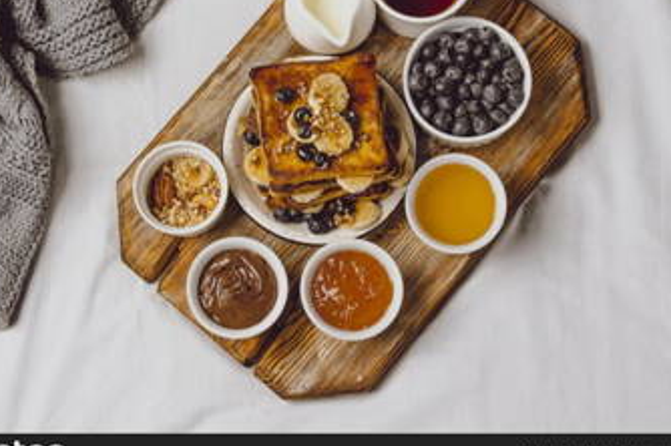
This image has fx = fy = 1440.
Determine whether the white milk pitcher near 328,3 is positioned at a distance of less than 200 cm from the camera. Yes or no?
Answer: Yes
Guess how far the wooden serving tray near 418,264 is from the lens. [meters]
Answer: 1.120 m
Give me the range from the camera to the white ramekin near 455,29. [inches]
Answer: 43.8 in
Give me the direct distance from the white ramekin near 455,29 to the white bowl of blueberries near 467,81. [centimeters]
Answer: 4.4 cm
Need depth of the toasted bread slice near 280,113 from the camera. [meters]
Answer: 1.085 m
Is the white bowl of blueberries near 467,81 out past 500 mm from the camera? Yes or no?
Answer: Yes
